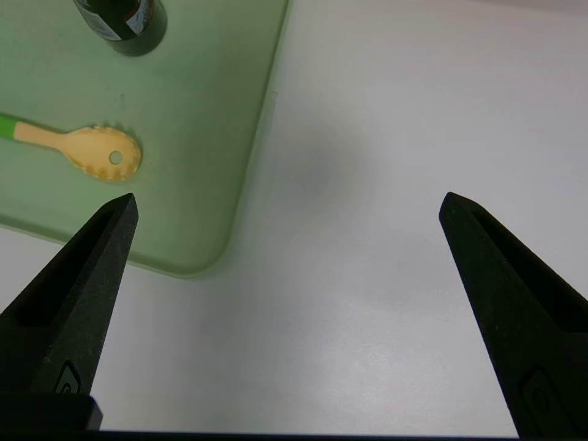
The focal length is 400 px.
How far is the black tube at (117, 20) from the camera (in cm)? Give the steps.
True size: about 4.0 cm
Edge pixels: (86, 20), (150, 20)
Size in the image = 150 - 86 = 64 px
Distance from the camera = focal length * true size / size in the image = 400 * 4.0 / 64 = 25.0 cm
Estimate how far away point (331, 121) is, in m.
0.275
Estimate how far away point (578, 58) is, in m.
0.255
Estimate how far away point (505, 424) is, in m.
0.254
